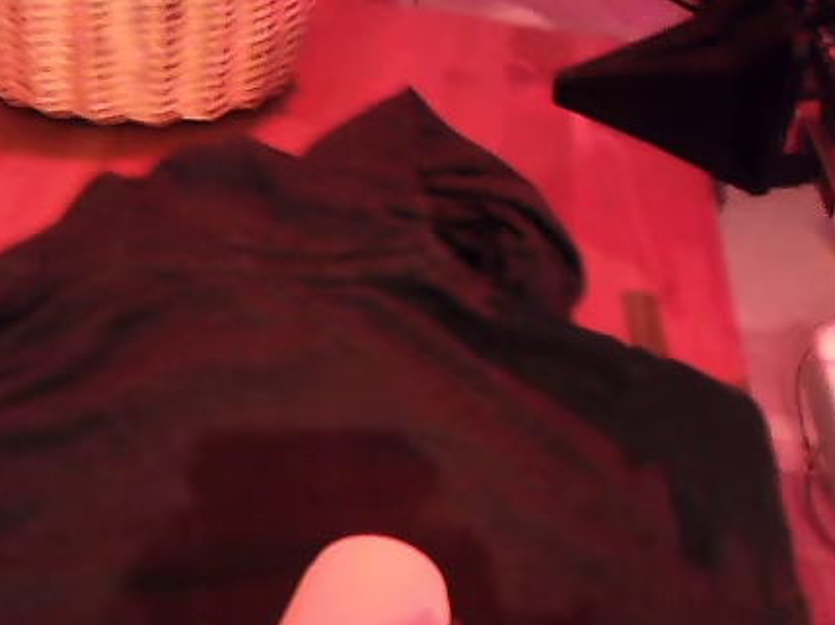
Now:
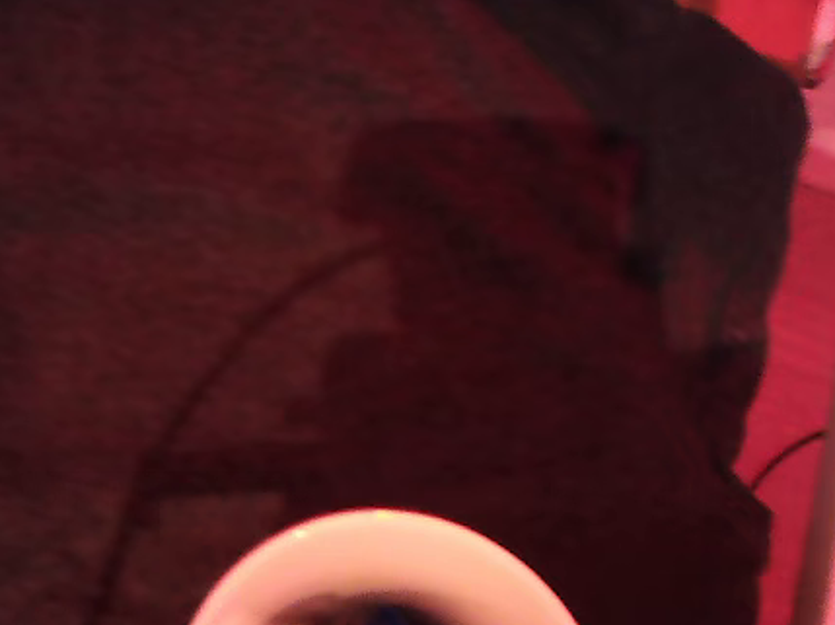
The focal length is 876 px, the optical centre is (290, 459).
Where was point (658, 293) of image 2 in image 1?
[719, 573]
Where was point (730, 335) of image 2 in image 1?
[783, 597]
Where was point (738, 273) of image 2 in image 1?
[769, 550]
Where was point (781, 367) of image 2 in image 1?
[825, 619]
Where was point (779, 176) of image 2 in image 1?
[768, 471]
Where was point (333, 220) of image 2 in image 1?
[449, 547]
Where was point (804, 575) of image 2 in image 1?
out of view
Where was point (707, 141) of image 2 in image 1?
[708, 452]
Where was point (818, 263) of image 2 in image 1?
[817, 533]
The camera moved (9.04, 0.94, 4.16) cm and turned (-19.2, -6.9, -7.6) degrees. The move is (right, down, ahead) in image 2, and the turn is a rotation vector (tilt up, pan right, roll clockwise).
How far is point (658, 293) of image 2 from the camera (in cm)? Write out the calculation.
In image 1: (719, 573)
Lens distortion: small
Without the rotation = (719, 573) rotated by (19.2, 6.9, 7.6) degrees = (859, 342)
Disparity in x = 859 - 658 = 201 px
Pixels from centre = 859 - 290 = 569 px
Depth = (focal length * move right - pixels from centre * move ahead) / disparity = (876 * 9.04 - 569 * 4.16) / 201 = (7919.04 - 2367.04) / 201 = 5552 / 201 = 27.6 cm
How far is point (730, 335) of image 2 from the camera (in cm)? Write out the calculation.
In image 1: (783, 597)
Lens distortion: small
Without the rotation = (783, 597) rotated by (19.2, 6.9, 7.6) degrees = (923, 377)
Disparity in x = 923 - 730 = 193 px
Pixels from centre = 923 - 290 = 633 px
Depth = (focal length * move right - pixels from centre * move ahead) / disparity = (876 * 9.04 - 633 * 4.16) / 193 = (7919.04 - 2633.28) / 193 = 5285.76 / 193 = 27.4 cm
